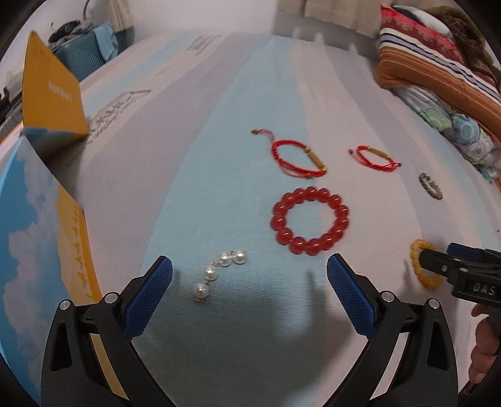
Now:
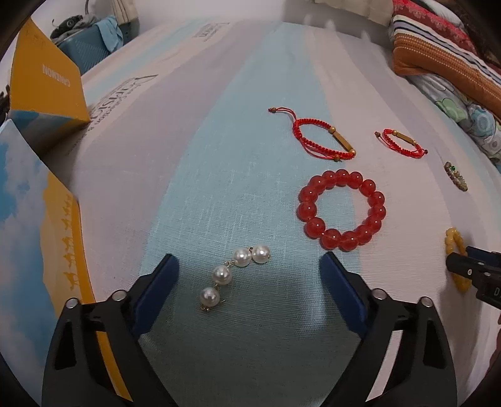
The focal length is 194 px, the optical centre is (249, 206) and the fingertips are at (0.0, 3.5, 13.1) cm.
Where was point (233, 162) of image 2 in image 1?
[219, 180]
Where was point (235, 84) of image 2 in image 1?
[223, 103]
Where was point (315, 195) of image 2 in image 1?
[286, 209]
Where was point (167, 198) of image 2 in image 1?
[163, 210]
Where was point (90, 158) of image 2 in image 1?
[92, 172]
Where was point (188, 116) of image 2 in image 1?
[181, 135]
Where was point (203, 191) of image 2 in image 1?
[194, 205]
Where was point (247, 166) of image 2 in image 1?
[231, 184]
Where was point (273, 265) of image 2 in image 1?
[250, 265]
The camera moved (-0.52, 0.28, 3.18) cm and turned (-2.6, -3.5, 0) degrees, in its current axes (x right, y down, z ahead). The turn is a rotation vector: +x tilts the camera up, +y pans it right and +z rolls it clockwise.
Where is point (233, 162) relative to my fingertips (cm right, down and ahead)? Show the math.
Match in image 1: (219, 180)
Lens distortion: small
Corrected for the turn = (219, 180) rotated by (2.6, 3.5, 0) degrees = (231, 171)
Disparity in y = 171 - 162 = 9 px, too small to triangulate
Estimated depth ~ 16.1 cm
Right of the camera = (x - centre x) * depth / focal length = (233 - 249) * 16.1 / 194 = -1.3 cm
Down from the camera = (y - centre y) * depth / focal length = (162 - 206) * 16.1 / 194 = -3.7 cm
Offset = (right, down, depth) - fingertips = (-1.3, -3.7, 16.1) - (0.0, 3.5, 13.1) = (-1.3, -7.2, 3.0) cm
Is that point where the fingertips would close? no
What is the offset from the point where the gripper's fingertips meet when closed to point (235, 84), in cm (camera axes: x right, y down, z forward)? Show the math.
Match in image 1: (223, 103)
Lens distortion: too large to triangulate
Estimated depth ~ 25.0 cm
Right of the camera ~ -2.1 cm
Down from the camera ~ -18.6 cm
Offset = (right, down, depth) - fingertips = (-2.1, -18.6, 25.0) - (0.0, 3.5, 13.1) = (-2.1, -22.1, 11.9) cm
Is that point where the fingertips would close? no
